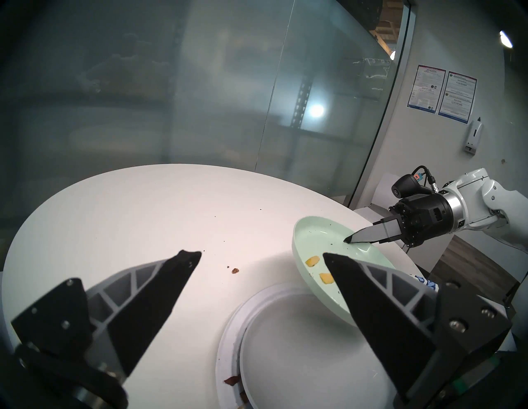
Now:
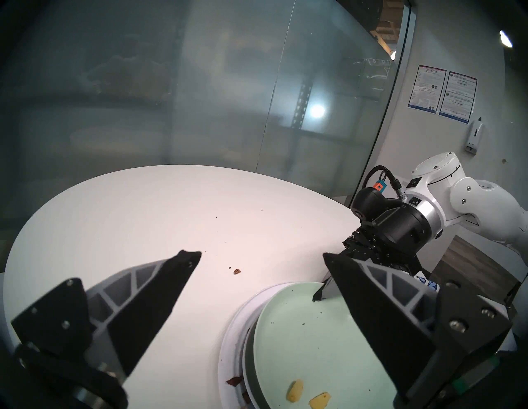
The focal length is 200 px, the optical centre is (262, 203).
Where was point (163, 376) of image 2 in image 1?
[161, 375]
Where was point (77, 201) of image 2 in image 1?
[76, 200]
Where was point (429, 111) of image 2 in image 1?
[429, 111]
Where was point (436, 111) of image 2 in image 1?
[435, 110]
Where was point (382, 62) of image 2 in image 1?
[382, 62]
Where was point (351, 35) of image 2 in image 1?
[350, 35]
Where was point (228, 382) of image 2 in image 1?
[225, 381]
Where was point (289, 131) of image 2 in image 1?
[288, 130]
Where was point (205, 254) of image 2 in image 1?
[204, 253]
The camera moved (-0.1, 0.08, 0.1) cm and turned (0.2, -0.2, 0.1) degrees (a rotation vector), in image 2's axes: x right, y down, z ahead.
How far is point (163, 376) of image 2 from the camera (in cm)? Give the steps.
Match in image 1: (161, 375)
Lens distortion: too large to triangulate
Depth ≈ 16.4 cm
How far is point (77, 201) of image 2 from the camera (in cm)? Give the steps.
Match in image 1: (76, 200)
Lens distortion: too large to triangulate
Depth ≈ 37.6 cm
